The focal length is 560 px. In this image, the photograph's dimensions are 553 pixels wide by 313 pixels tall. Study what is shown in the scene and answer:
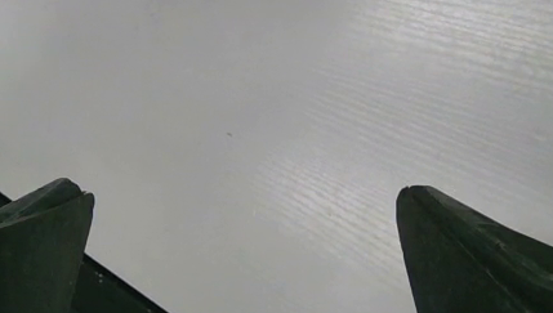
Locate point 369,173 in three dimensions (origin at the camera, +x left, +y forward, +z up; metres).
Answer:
(-0.056, 0.342, -0.010)

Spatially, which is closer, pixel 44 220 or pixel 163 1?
pixel 44 220

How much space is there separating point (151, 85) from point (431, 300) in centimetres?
34.0

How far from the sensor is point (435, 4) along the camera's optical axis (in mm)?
320

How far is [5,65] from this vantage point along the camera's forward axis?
20.35 inches

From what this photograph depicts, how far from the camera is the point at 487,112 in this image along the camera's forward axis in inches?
12.11

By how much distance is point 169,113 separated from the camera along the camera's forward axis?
41.8 cm

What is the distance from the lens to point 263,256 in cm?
38.0

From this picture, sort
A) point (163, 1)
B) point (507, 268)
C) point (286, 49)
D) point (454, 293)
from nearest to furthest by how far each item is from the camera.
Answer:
1. point (507, 268)
2. point (454, 293)
3. point (286, 49)
4. point (163, 1)

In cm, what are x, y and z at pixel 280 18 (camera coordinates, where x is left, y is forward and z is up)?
(-0.2, 36.9, 9.3)

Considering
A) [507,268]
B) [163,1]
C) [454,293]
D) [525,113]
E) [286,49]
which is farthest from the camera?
[163,1]

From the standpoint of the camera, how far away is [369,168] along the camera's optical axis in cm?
34.2

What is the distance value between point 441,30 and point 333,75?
7.1 cm

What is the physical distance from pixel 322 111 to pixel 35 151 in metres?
0.287

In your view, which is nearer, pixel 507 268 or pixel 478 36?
pixel 507 268

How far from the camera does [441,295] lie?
11.7 cm

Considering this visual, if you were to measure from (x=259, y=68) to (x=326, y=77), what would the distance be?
51 millimetres

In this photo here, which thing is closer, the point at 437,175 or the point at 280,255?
the point at 437,175

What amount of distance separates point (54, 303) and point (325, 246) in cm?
25.0

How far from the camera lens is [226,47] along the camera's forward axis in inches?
15.40

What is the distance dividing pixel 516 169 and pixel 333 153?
10.6 centimetres

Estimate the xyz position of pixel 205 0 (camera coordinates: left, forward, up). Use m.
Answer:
(0.052, 0.399, 0.114)

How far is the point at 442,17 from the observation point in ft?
1.042
